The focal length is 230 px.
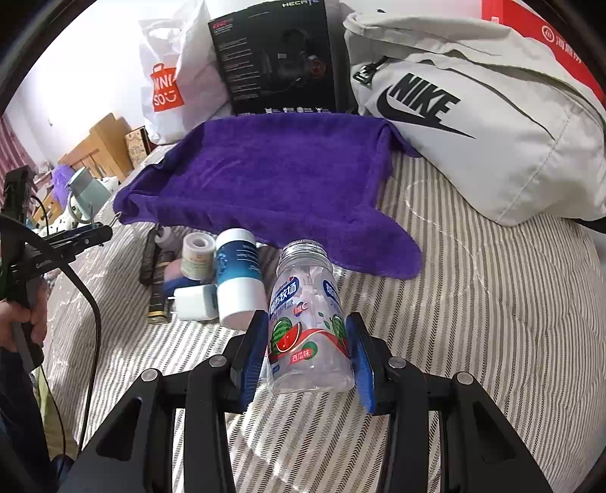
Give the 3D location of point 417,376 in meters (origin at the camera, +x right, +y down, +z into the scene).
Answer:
(0.037, 0.040, 0.065)

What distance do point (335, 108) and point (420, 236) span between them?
27.1 centimetres

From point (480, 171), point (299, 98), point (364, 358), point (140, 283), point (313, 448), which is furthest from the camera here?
point (299, 98)

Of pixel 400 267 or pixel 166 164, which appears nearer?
pixel 400 267

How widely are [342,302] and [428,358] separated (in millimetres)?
77

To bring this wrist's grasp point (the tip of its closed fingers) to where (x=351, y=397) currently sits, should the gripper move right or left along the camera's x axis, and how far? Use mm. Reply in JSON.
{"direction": "right", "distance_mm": 27}

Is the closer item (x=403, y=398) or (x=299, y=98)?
(x=403, y=398)

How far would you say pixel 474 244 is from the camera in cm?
18.0

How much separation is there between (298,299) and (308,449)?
10.4 cm

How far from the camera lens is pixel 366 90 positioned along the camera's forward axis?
26.1cm

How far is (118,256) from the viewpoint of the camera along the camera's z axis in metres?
0.244

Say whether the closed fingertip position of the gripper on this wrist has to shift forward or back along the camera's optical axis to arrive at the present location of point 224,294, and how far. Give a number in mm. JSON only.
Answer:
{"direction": "forward", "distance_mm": 22}

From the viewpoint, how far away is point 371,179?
0.193 metres

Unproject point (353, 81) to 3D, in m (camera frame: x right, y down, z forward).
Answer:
(0.070, -0.268, 0.276)

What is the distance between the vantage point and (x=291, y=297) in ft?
0.360

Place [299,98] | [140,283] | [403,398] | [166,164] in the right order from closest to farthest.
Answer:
[403,398], [140,283], [166,164], [299,98]

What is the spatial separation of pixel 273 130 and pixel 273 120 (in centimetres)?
1.8

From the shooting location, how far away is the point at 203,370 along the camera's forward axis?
6.7cm

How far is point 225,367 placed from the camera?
0.232ft

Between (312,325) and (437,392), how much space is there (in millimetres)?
58

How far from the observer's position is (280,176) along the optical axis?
260mm

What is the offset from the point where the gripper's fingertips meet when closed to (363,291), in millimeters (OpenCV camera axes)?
(41, -11, 43)

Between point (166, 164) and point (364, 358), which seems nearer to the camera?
point (364, 358)

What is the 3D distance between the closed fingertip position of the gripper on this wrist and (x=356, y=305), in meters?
0.052

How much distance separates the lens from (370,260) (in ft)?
0.558

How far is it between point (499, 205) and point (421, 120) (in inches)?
4.79

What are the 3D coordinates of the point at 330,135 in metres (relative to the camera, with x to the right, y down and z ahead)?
(0.031, -0.169, 0.290)
